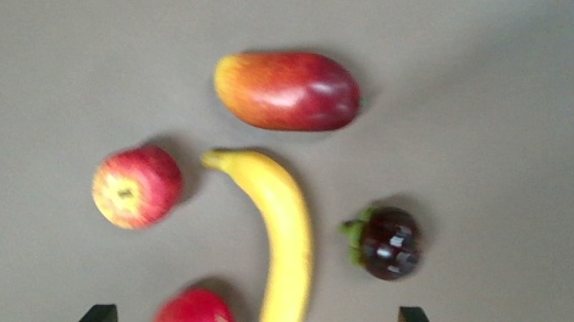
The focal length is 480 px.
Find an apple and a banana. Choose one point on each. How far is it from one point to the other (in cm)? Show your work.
Apple: at (138, 182), depth ≈ 38.9 cm
Banana: at (265, 182), depth ≈ 40.3 cm
Gap in the image plane ≈ 10.4 cm
Depth gap = 40.3 - 38.9 = 1.4 cm
Distance = √(gap in the image plane² + depth gap²) = √(10.4² + 1.4²) = 10.5 cm
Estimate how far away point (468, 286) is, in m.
0.429
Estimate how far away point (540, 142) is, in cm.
40.0
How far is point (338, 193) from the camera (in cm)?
43.1
